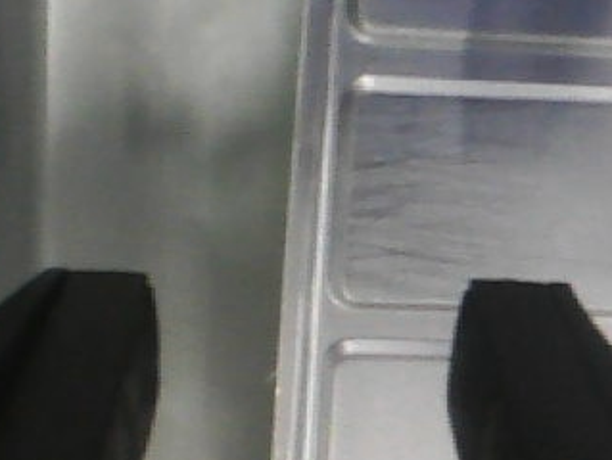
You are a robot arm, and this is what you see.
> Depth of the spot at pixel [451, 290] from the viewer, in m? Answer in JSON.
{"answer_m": 0.172}
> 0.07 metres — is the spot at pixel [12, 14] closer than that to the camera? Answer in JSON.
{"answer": false}
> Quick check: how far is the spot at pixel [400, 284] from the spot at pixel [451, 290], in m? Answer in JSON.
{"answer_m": 0.009}
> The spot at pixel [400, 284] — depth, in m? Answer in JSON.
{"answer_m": 0.170}
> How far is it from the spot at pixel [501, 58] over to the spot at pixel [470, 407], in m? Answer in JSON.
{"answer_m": 0.073}
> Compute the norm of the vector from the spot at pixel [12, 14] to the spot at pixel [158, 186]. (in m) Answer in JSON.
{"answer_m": 0.040}
